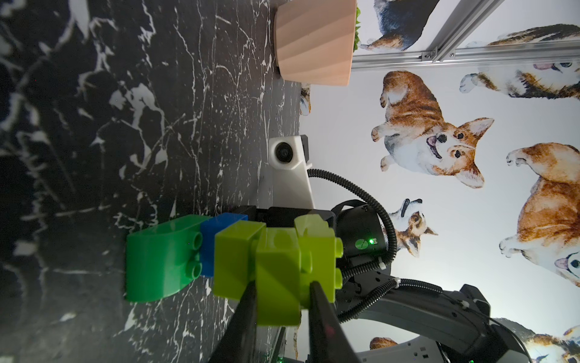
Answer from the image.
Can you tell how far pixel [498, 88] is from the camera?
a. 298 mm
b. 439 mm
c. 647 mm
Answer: c
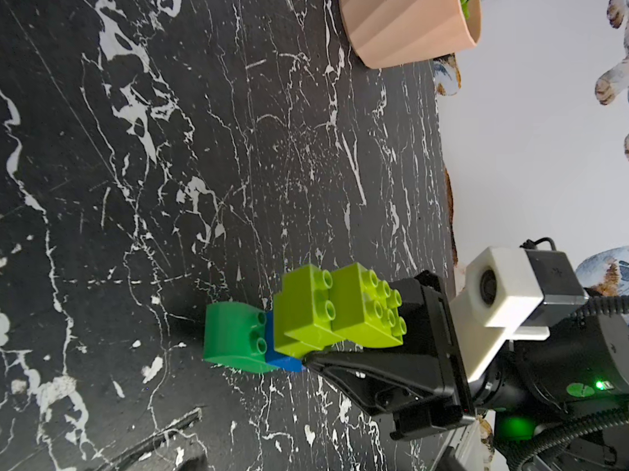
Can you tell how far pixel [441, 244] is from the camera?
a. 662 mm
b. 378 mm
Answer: a
